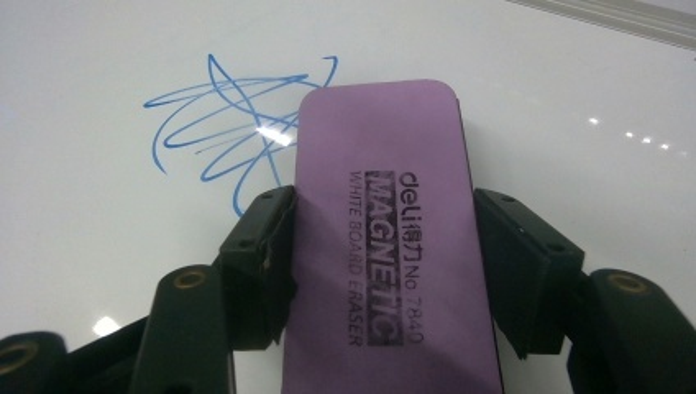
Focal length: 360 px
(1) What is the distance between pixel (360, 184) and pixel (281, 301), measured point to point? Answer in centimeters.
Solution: 3.4
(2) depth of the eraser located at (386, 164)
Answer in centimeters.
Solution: 9.3
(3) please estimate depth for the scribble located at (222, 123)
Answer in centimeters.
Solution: 15.1
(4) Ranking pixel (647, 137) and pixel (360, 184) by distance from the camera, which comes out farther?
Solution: pixel (647, 137)
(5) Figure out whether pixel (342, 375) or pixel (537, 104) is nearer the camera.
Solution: pixel (342, 375)
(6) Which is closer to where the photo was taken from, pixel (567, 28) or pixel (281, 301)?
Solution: pixel (281, 301)
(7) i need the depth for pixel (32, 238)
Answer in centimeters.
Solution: 13.8
